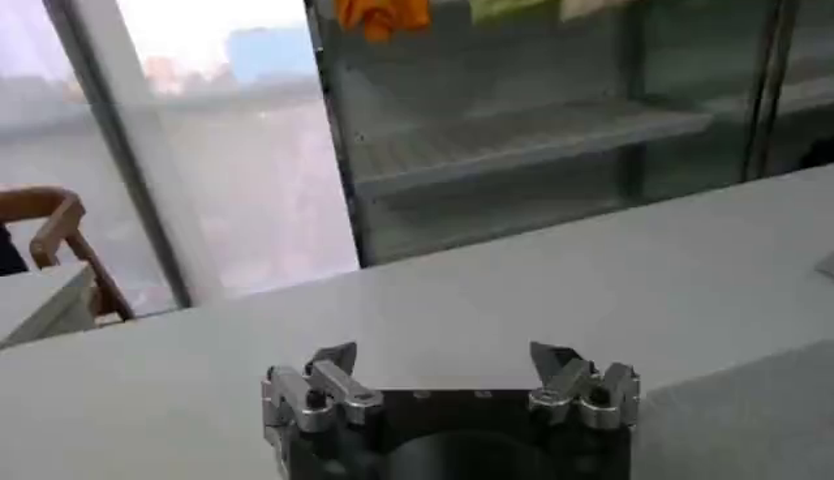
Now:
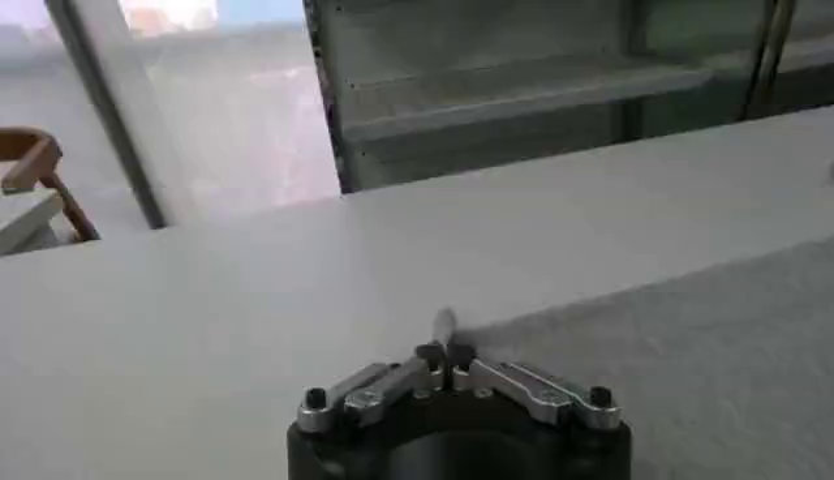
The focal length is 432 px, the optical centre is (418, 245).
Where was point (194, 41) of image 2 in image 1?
[212, 99]
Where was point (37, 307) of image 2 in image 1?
[72, 397]
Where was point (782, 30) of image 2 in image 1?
[778, 73]
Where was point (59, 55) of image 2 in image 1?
[81, 113]
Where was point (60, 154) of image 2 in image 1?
[83, 212]
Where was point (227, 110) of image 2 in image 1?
[242, 161]
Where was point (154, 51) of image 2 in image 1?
[174, 109]
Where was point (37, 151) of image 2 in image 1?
[62, 211]
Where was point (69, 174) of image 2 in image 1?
[91, 226]
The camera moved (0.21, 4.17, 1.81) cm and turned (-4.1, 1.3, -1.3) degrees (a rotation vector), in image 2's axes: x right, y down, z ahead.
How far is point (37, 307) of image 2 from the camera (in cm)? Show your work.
Same point in image 1: (72, 397)
Lens distortion: small
With the camera's turn undone = (72, 397) rotated by (4.1, -1.3, 1.3) degrees = (60, 358)
Shift in y = 358 - 307 = 51 px
Pixels from centre = 358 - 245 = 113 px
Depth = (focal length × move down - pixels from centre × move ahead) / shift = (432 × 4.17 - 113 × 1.81) / 51 = (1801.44 - 204.53) / 51 = 1596.91 / 51 = 31.3 cm
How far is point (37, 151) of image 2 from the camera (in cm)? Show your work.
Same point in image 1: (62, 211)
Lens distortion: small
With the camera's turn undone = (62, 211) rotated by (4.1, -1.3, 1.3) degrees = (43, 170)
Shift in y = 170 - 151 = 19 px
Pixels from centre = 170 - 245 = -75 px
Depth = (focal length × move down - pixels from centre × move ahead) / shift = (432 × 4.17 - (-75) × 1.81) / 19 = (1801.44 - (-135.75)) / 19 = 1937.19 / 19 = 102.0 cm
